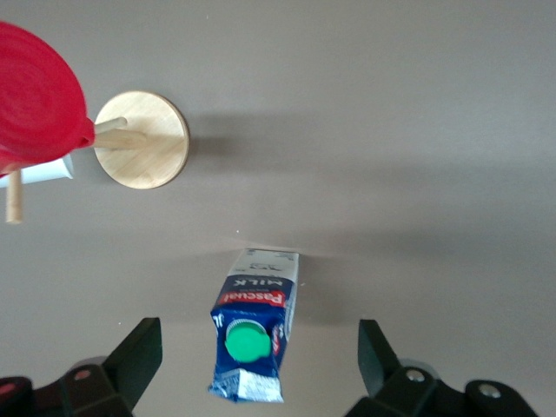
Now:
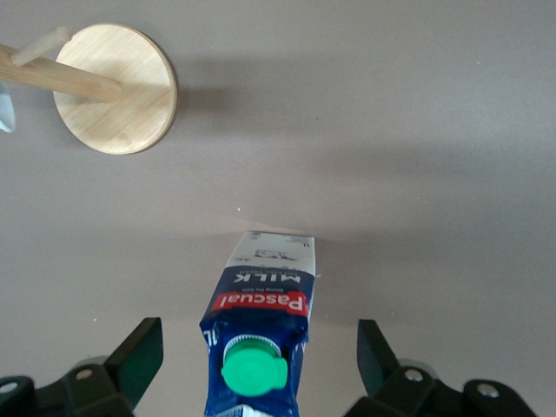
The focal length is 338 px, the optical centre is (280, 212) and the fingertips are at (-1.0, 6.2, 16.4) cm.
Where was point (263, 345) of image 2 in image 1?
[253, 326]
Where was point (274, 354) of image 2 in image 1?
[261, 332]
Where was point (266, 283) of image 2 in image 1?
[257, 286]
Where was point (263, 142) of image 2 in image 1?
[257, 179]
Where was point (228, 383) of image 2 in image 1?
[230, 352]
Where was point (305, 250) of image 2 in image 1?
[289, 263]
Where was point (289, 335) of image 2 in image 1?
[271, 320]
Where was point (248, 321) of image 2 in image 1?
[244, 311]
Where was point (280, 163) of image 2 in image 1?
[270, 195]
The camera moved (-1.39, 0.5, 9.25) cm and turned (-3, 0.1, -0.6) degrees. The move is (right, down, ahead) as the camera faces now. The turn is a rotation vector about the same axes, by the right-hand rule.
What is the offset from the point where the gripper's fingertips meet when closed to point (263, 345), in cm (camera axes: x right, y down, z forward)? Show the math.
Match in image 1: (253, 326)
Lens distortion: small
Corrected for the turn = (253, 326) rotated by (3, -0.1, 0.6) degrees = (252, 306)
Parallax in y = 306 - 345 = -39 px
Pixels from centre = 306 - 212 = 94 px
Depth = (focal length * move down - pixels from centre * move ahead) / parallax = (338 * 0.5 - 94 * 9.25) / (-39) = (169 - 869.5) / (-39) = -700.5 / (-39) = 18.0 cm
Right of the camera = (x - centre x) * depth / focal length = (263 - 280) * 18.0 / 338 = -0.9 cm
Down from the camera = (y - centre y) * depth / focal length = (345 - 212) * 18.0 / 338 = 7.1 cm
Offset = (right, down, depth) - fingertips = (-0.9, 7.1, 18.0) - (-1.0, 6.2, 16.4) = (0.1, 0.9, 1.6) cm
Would closing now pinch that exact spot? maybe
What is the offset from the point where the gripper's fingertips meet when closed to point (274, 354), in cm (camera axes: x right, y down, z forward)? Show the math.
Match in image 1: (261, 332)
Lens distortion: small
Corrected for the turn = (261, 332) rotated by (3, -0.1, 0.6) degrees = (260, 312)
Parallax in y = 312 - 354 = -42 px
Pixels from centre = 312 - 212 = 100 px
Depth = (focal length * move down - pixels from centre * move ahead) / parallax = (338 * 0.5 - 100 * 9.25) / (-42) = (169 - 925) / (-42) = -756 / (-42) = 18.0 cm
Right of the camera = (x - centre x) * depth / focal length = (274 - 280) * 18.0 / 338 = -0.3 cm
Down from the camera = (y - centre y) * depth / focal length = (354 - 212) * 18.0 / 338 = 7.6 cm
Offset = (right, down, depth) - fingertips = (-0.3, 7.6, 18.0) - (-1.0, 6.2, 16.4) = (0.7, 1.4, 1.6) cm
Would closing now pinch that exact spot? maybe
